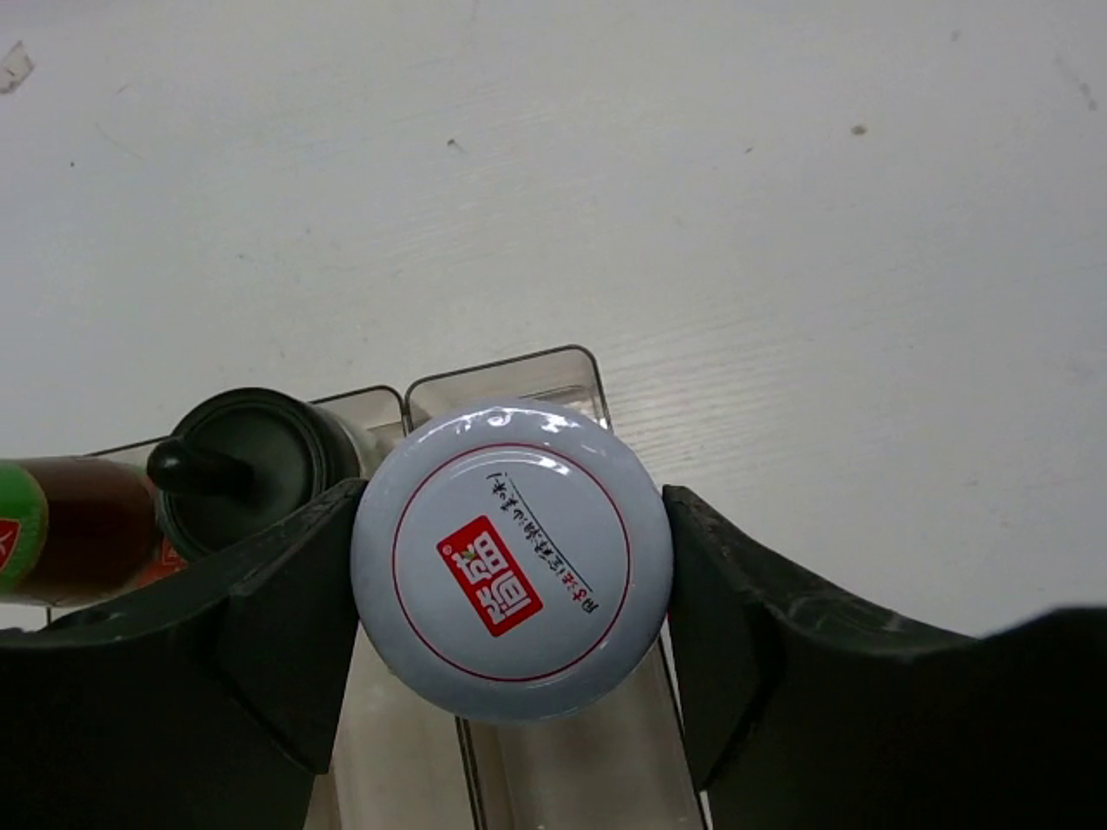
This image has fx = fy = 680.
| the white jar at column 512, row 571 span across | 6.0 cm |
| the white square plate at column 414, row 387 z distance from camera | Not in the image |
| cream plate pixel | No cream plate visible |
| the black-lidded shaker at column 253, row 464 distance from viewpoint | 21.7 cm |
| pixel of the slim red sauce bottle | column 70, row 528 |
